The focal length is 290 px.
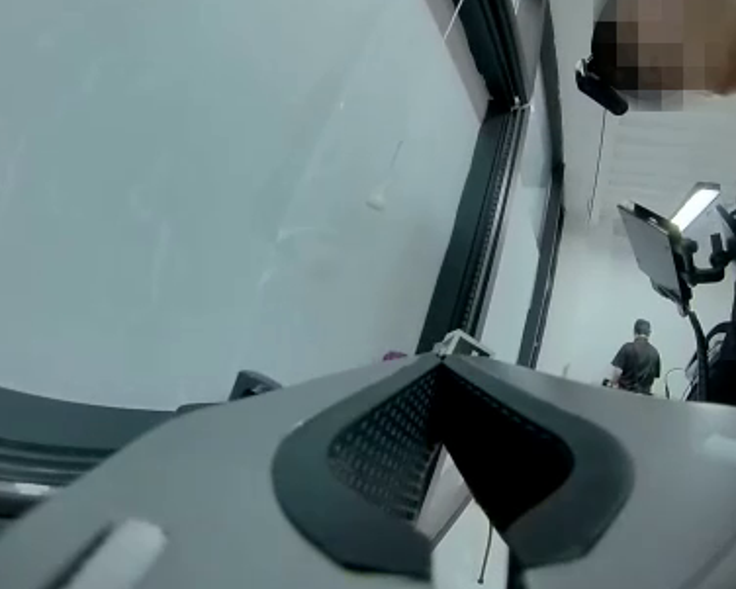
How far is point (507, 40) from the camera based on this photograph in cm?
39.9

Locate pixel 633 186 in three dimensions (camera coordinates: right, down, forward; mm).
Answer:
(2346, -855, 1831)

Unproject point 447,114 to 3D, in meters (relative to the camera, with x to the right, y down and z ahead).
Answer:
(0.144, -0.348, 0.486)

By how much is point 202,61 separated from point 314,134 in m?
0.137

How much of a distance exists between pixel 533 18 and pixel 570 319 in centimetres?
286.0

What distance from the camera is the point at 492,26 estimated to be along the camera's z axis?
373 mm

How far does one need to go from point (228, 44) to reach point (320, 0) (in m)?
0.127

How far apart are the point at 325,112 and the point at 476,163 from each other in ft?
1.470

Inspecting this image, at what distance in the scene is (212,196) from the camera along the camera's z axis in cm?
24.6

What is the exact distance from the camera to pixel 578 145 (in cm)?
169.1

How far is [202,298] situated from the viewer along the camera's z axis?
0.884 feet

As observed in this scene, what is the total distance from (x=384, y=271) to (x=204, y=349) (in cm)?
28.0

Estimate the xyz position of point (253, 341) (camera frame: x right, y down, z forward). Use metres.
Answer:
(-0.121, 0.052, 0.325)

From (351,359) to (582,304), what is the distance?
3.100 meters

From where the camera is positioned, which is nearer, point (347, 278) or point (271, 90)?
point (271, 90)

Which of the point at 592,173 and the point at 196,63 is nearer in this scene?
the point at 196,63

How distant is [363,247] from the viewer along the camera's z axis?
42.0 centimetres

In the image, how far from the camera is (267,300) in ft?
1.065

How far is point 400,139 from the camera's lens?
0.408 meters

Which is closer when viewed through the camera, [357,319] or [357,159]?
[357,159]

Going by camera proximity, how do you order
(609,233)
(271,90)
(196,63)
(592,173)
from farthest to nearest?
(609,233), (592,173), (271,90), (196,63)

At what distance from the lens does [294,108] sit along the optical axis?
0.886 feet

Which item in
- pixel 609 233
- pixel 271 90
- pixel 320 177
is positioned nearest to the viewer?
pixel 271 90
